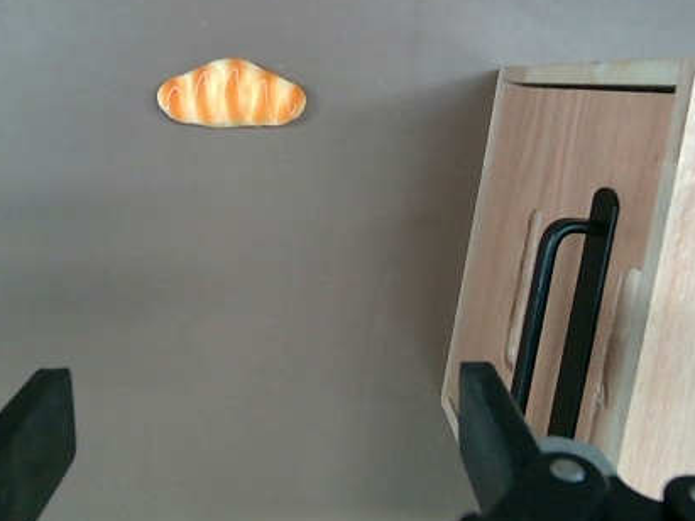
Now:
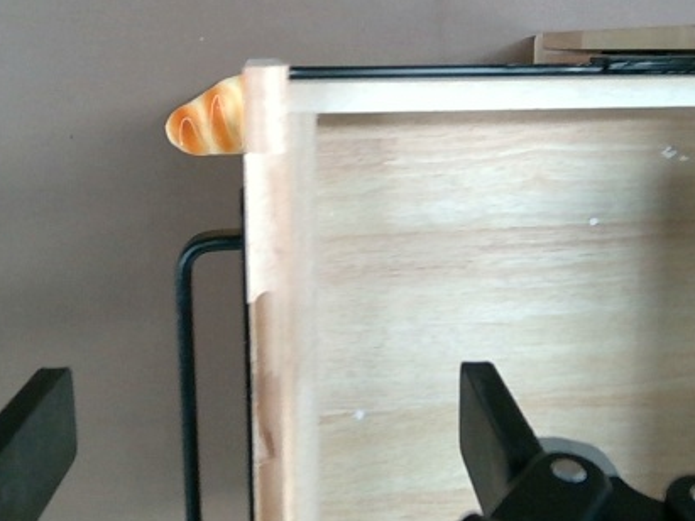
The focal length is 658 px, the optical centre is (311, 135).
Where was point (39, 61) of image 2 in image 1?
[64, 20]
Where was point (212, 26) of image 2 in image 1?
[214, 14]
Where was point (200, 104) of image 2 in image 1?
[190, 77]
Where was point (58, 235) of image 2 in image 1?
[52, 172]
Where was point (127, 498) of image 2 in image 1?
hidden
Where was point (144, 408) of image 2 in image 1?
[98, 340]
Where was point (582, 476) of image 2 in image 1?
on the gripper
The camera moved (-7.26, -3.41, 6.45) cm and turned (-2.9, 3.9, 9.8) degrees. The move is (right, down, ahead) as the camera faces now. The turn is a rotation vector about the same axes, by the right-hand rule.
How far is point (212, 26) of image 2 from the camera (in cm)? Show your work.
Match in image 1: (214, 14)
Lens distortion: small
With the camera's turn undone = (214, 14) rotated by (2.9, -3.9, -9.8) degrees = (144, 0)
Shift in x = 144 − 212 = -68 px
Pixels from centre = 144 − 311 = -167 px
Depth = (focal length × move right − pixels from centre × move ahead) / shift = (658 × (-7.26) − (-167) × 6.45) / (-68) = (-4777.08 − (-1077.15)) / (-68) = -3699.93 / (-68) = 54.4 cm
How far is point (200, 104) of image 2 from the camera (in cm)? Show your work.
Match in image 1: (190, 77)
Lens distortion: small
With the camera's turn undone = (190, 77) rotated by (2.9, -3.9, -9.8) degrees = (131, 68)
Shift in x = 131 − 200 = -69 px
Pixels from centre = 131 − 311 = -180 px
Depth = (focal length × move right − pixels from centre × move ahead) / shift = (658 × (-7.26) − (-180) × 6.45) / (-69) = (-4777.08 − (-1161)) / (-69) = -3616.08 / (-69) = 52.4 cm
